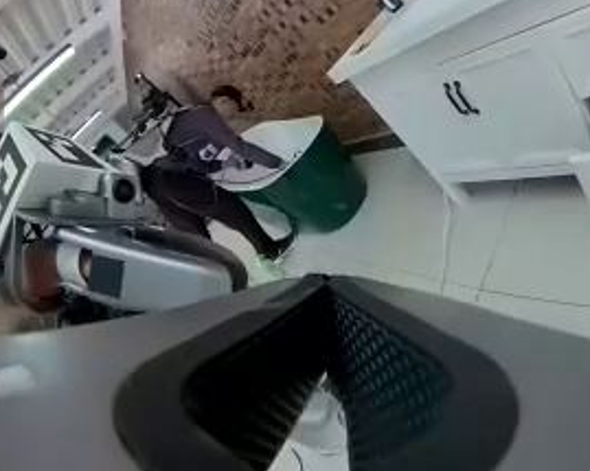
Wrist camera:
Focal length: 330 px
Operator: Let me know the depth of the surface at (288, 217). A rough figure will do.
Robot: 2.09 meters
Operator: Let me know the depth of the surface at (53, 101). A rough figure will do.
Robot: 4.23 meters
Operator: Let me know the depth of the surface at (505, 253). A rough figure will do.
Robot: 1.06 meters
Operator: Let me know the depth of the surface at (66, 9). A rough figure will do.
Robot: 2.70 meters
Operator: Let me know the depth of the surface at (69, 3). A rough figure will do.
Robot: 2.61 meters
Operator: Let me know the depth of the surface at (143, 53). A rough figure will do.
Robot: 3.38 meters
